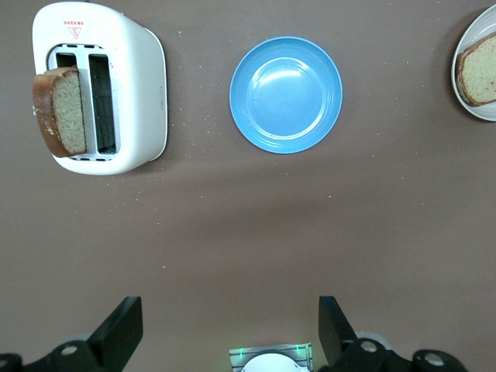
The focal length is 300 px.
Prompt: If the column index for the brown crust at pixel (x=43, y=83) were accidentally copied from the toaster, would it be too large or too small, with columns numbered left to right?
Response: Too large

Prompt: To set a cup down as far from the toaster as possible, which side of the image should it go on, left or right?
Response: Right

